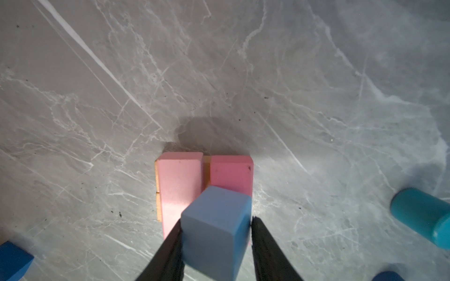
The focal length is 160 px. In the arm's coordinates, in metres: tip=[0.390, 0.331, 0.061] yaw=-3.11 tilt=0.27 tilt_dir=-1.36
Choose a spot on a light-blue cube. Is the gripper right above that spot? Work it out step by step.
Light-blue cube: at (216, 214)
Spot straight below the gripper: (218, 226)
Gap right in the image ~ 0.001 m
Gap up in the image ~ 0.016 m
Image right, in the arm's axes = (cos(yaw), sin(yaw)) = (cos(-3.11), sin(-3.11)) = (-1.000, -0.032)
Image up, in the arm's axes = (-sin(yaw), cos(yaw)) = (0.032, -1.000)
Move = gap right * image right + gap up * image up = 0.001 * (-1.000, -0.032) + 0.016 * (0.032, -1.000) = (0.000, -0.016) m
Target = tip + move = (0.390, 0.331) + (0.000, -0.016) = (0.390, 0.315) m
Distance to move = sqrt(0.000**2 + (-0.016)**2) = 0.016 m
Lined up (within 0.02 m)? 0.016 < 0.02, so yes
